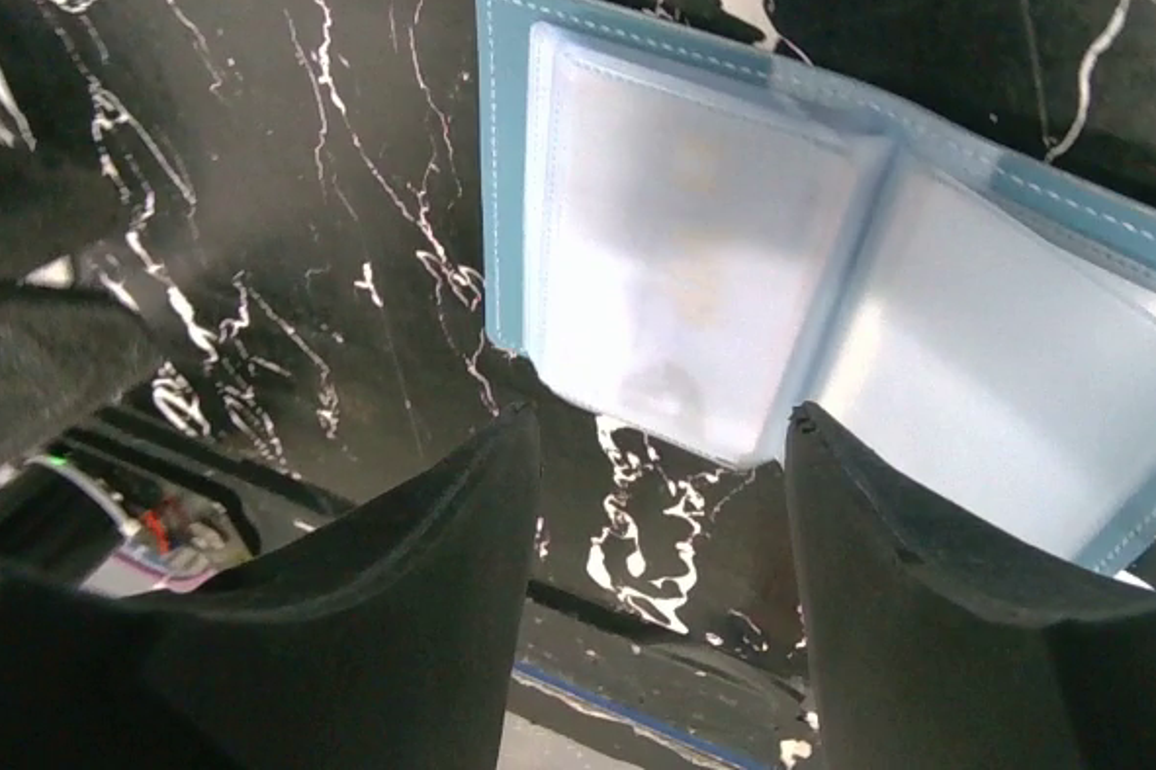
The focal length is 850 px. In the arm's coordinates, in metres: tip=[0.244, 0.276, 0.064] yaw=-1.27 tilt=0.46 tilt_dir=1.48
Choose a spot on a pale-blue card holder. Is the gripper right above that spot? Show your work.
Pale-blue card holder: pixel (769, 247)
Going straight down, the gripper lands at: (731, 299)
Offset right in the image ≈ 0.007 m
Offset up in the image ≈ 0.015 m
Image right, in the arm's axes = (cos(yaw), sin(yaw)) = (cos(-1.27), sin(-1.27)) = (0.296, -0.955)
Image up, in the arm's axes = (-sin(yaw), cos(yaw)) = (0.955, 0.296)
Move = offset right × image right + offset up × image up = 0.007 × (0.296, -0.955) + 0.015 × (0.955, 0.296) = (0.016, -0.002) m
Goal = tip + move = (0.244, 0.276) + (0.016, -0.002) = (0.260, 0.274) m
Distance to move = √(0.016² + (-0.002)²) = 0.016 m
Lined up (within 0.02 m)? 0.016 < 0.02, so yes
